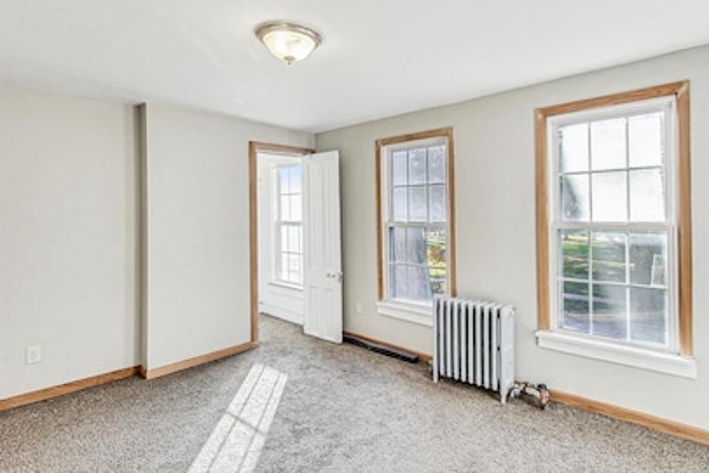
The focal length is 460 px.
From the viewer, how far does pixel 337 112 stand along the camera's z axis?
13.8ft

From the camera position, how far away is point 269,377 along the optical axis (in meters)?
3.89

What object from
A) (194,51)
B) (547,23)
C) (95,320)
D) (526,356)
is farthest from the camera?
(95,320)

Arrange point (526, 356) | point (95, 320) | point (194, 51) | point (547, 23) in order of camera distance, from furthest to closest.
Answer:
point (95, 320) → point (526, 356) → point (194, 51) → point (547, 23)

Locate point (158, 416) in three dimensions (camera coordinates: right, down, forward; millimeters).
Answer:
(-1298, 1219, 3206)

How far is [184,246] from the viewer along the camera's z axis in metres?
4.23

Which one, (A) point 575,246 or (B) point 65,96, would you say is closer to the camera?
(A) point 575,246

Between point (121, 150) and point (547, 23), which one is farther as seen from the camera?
point (121, 150)

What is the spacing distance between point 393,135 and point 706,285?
2.78 metres

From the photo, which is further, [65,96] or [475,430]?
[65,96]

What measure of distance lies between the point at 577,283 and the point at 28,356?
400 centimetres

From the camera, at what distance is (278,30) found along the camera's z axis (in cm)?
233

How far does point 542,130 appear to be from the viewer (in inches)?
125

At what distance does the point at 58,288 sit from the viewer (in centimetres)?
371

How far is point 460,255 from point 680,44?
2.06m

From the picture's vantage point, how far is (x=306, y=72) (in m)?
3.10

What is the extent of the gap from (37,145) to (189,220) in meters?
1.18

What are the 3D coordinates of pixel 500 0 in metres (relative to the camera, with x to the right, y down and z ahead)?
(0.67, -1.07, 2.03)

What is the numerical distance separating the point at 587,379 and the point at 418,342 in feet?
5.19

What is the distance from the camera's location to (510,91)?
3.36 metres

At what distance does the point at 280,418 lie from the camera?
309 centimetres

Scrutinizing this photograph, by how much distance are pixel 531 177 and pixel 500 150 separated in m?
0.34

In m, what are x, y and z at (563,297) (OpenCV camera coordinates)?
(1.54, 0.45, 3.16)
